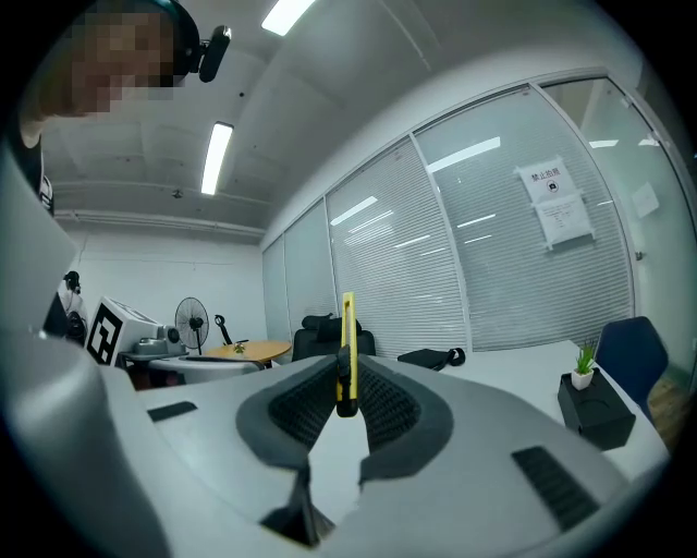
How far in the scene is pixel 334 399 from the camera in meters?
0.096

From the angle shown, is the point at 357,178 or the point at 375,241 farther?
the point at 357,178

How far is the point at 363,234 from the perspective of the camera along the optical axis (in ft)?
4.470

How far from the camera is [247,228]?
2717 mm

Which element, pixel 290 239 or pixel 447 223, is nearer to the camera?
pixel 447 223

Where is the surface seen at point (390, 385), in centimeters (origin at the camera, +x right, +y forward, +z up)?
(2.1, 7.1, -5.4)

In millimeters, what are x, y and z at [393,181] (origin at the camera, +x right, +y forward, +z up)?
(355, 1161, 746)

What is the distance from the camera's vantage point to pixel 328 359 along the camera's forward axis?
3.96 inches

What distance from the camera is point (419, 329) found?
101.5cm

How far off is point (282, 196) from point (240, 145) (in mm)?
1074

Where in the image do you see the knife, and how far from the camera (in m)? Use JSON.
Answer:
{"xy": [346, 352], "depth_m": 0.111}

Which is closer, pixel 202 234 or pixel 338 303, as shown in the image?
pixel 338 303

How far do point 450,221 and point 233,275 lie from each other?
11.156 feet

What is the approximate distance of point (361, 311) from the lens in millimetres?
1360

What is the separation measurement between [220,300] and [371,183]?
305.7 cm

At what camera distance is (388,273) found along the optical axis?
1.195 meters

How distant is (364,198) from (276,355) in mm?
1606

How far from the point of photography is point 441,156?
35.05 inches
